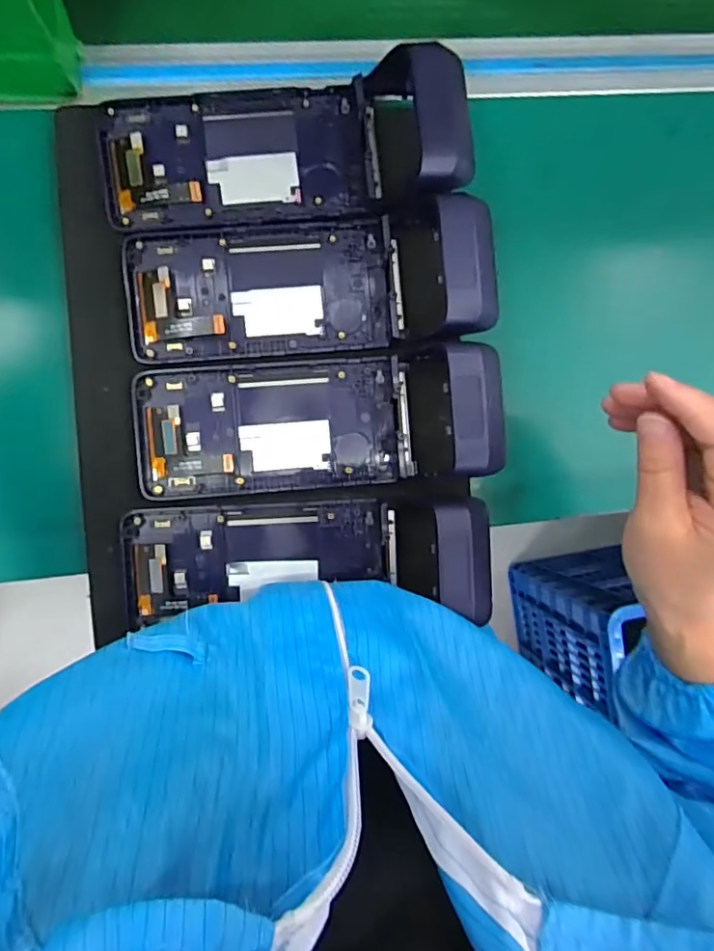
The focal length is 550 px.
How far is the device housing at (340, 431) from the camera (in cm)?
34.5
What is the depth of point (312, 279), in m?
0.320
